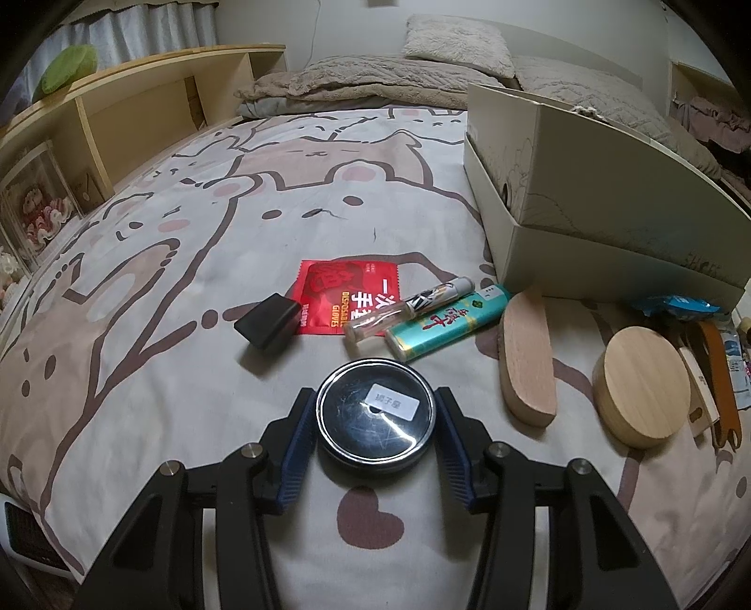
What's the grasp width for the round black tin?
~4.5 cm.
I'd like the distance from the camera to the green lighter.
~14.5 cm.
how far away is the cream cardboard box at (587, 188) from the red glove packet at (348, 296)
~15.0 cm.
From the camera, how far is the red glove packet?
~16.7 cm.
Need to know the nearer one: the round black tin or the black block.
The round black tin.
